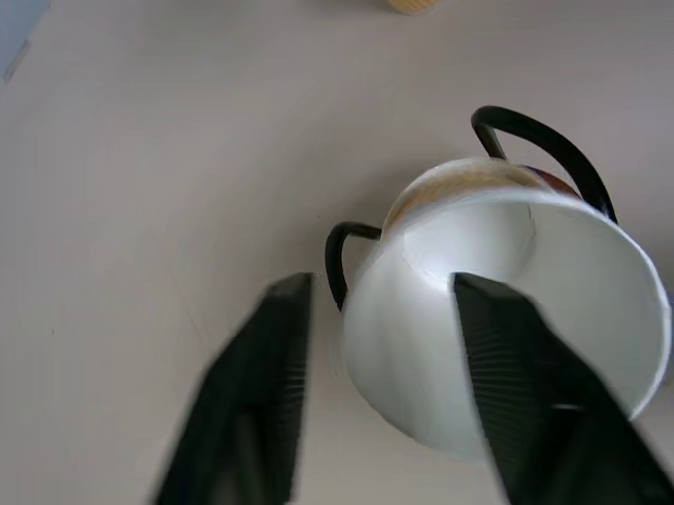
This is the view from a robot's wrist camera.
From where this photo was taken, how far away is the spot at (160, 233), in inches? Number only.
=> 14.4
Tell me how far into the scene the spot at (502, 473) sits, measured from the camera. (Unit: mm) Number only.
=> 81
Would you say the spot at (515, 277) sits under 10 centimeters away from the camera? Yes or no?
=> no
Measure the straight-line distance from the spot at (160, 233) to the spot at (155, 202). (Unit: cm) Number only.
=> 2.9
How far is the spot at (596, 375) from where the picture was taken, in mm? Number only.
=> 67
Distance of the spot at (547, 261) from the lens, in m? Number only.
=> 0.172
